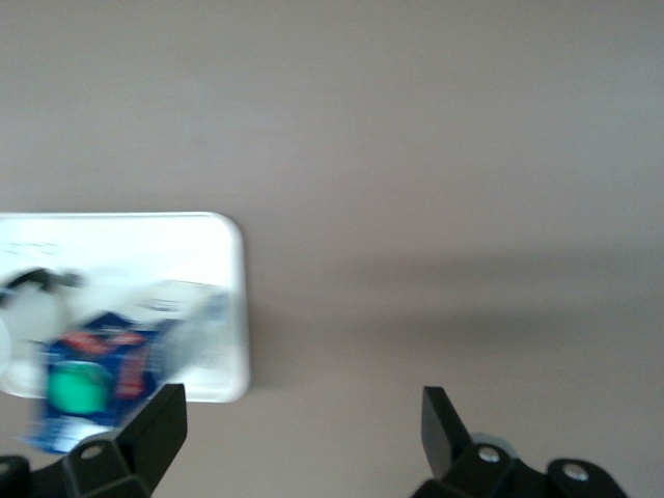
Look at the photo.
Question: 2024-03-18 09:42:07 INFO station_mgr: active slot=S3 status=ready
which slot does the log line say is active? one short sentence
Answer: the active slot is S3.

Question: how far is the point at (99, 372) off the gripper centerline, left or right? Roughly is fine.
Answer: Maybe 143 millimetres left.

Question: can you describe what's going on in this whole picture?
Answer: a blurry view looks down on a plain greyish surface, with a white tray with rounded corners at the left. on and around the tray are a blue package with red and green on it, something pale or see-through, and a dark curved thing. two black gripper fingers poke in from the bottom.

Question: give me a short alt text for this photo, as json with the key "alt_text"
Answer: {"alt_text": "blurry view of a white tray holding a blue package, with black gripper fingers at the bottom edge"}

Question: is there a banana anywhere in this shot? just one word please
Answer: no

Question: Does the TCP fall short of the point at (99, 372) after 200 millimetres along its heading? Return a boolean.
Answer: false

